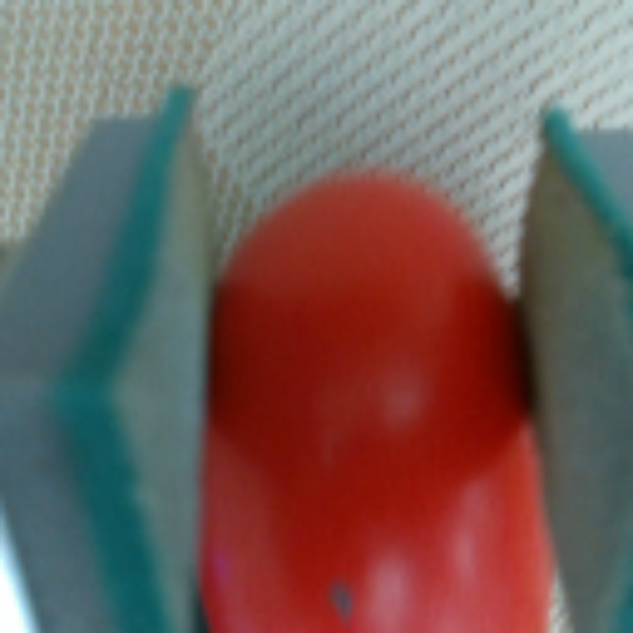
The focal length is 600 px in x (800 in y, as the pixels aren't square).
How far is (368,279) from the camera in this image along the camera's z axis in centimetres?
6.9

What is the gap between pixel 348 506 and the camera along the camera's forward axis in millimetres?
69

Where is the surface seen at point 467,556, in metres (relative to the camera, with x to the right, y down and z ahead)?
(0.018, 0.020, 0.070)

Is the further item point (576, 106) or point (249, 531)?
point (576, 106)

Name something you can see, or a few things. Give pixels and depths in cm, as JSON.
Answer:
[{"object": "round red tomato", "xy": [373, 472], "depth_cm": 6.7}]

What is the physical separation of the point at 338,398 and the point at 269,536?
0.015 meters

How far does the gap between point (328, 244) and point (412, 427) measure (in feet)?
0.061

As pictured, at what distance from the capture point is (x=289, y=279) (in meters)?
0.071

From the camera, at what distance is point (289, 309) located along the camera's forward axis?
6.9 cm

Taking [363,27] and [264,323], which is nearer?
[264,323]

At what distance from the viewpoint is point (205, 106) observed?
0.392 ft

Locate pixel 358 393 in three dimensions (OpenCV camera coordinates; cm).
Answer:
(0.5, 0.6, 6.7)

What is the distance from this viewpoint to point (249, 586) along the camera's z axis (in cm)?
7.3

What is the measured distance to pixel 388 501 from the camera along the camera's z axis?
0.068 m

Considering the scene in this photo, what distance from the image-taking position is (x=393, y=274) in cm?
6.9

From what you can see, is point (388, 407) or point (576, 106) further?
point (576, 106)
